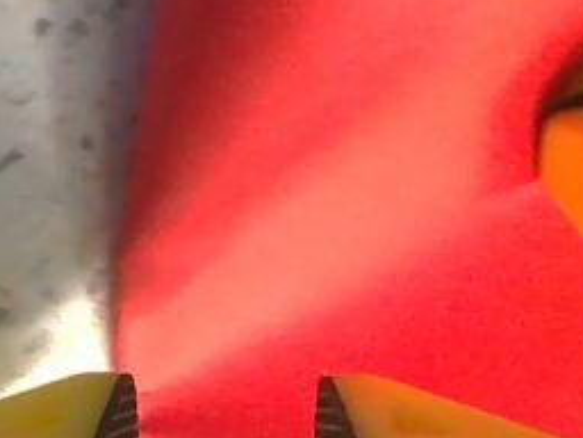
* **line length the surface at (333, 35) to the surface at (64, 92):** 1.3 inches.
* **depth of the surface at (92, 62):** 3.6 inches.
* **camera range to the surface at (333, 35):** 4.1 inches.
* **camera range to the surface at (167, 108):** 3.9 inches.
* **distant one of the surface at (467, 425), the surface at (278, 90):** The surface at (278, 90).
